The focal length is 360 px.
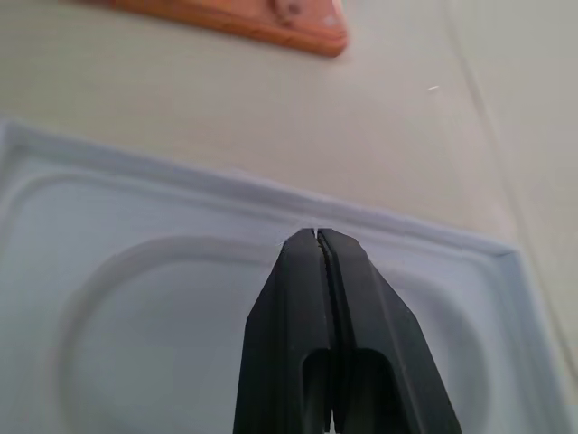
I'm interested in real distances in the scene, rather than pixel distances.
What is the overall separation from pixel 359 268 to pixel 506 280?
127 mm

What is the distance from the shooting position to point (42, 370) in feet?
0.282

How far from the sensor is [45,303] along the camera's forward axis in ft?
0.300

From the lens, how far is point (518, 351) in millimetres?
142

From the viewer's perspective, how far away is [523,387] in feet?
0.443

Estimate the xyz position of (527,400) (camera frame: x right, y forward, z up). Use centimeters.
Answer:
(9.3, 13.5, -7.0)

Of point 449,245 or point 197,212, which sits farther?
point 449,245

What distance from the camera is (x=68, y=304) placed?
3.66 inches

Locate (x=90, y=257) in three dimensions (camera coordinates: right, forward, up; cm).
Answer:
(-5.4, 9.9, -1.1)

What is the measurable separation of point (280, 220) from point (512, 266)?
4.82 inches

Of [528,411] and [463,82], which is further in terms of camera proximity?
[463,82]

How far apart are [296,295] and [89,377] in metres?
0.062

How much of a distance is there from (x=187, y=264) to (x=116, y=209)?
0.087ft

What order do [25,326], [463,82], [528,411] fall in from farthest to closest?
[463,82]
[528,411]
[25,326]

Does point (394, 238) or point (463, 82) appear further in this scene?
point (463, 82)

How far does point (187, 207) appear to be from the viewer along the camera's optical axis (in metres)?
0.113

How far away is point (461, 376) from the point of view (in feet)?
0.409

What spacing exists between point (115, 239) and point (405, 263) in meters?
0.101

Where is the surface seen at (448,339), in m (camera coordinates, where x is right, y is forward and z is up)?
(0.060, 0.129, -0.045)

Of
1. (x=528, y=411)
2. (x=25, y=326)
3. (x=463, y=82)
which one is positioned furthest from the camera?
(x=463, y=82)

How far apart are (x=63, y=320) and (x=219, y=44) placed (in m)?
0.133

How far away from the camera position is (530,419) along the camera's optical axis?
132mm

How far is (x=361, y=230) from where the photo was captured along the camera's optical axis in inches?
5.43
